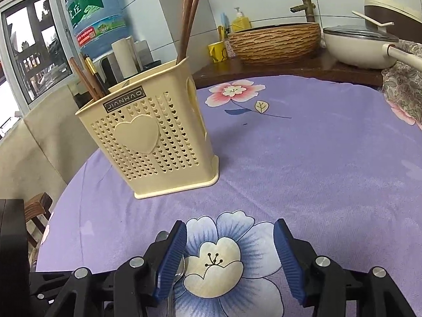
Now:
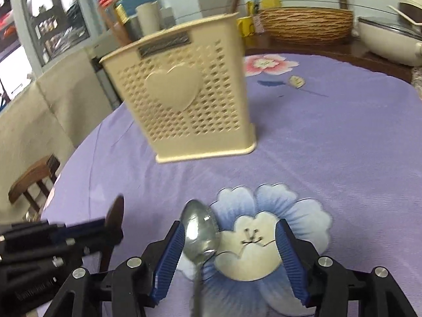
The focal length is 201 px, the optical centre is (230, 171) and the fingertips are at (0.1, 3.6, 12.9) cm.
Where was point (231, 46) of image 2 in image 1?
[180, 94]
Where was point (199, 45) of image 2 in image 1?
[152, 97]
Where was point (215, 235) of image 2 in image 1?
[183, 260]
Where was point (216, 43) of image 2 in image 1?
[166, 93]
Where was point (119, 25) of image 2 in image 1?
[89, 76]
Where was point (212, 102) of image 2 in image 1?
[171, 144]
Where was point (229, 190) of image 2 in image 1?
[195, 220]
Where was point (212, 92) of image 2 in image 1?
[170, 136]
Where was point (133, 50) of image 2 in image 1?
[99, 105]
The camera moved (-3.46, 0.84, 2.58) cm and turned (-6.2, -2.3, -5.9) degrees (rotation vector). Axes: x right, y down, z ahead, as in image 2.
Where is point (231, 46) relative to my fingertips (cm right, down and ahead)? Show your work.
Same point in image 1: (180, 94)
Lens distortion: too large to triangulate
Estimated depth: about 14.6 cm
Right of the camera: about 0.1 cm
Down from the camera: about -10.6 cm
From the fingertips = (right, down, depth) - fingertips = (0.1, -10.6, 14.6) - (0.1, 3.6, 12.9) = (0.0, -14.2, 1.7) cm
Is that point where the fingertips would close? no
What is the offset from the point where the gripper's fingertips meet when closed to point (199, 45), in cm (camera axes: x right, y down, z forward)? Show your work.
Same point in image 1: (152, 97)
Lens distortion: too large to triangulate
Estimated depth: about 14.4 cm
Right of the camera: about -2.6 cm
Down from the camera: about -10.7 cm
From the fingertips = (right, down, depth) - fingertips = (-2.6, -10.7, 14.4) - (0.1, 3.6, 12.9) = (-2.7, -14.3, 1.5) cm
Is that point where the fingertips would close? no
